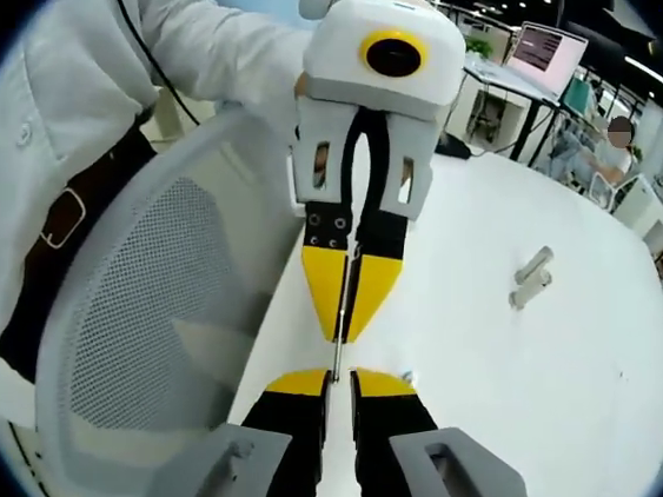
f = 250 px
- Estimate how far the point at (166,417) lies from the point at (369,220) in the physical scene.
- 25.4 centimeters.
- Who's closer to the camera, the point at (490,217) or the point at (151,243)?
- The point at (151,243).
- Next, the distance between the point at (234,339) and the point at (490,217).
- 40.8 centimeters.
- The point at (369,220) or the point at (234,339), which one's closer?
- The point at (369,220).
- Is the camera more than 7 centimeters away from the point at (166,417)?
- Yes.
- Work out how far the point at (151,243) is from the point at (417,323).
- 27.2 centimeters.
- I'd like the distance from the camera to the point at (347,170).
- 12.9 centimeters.
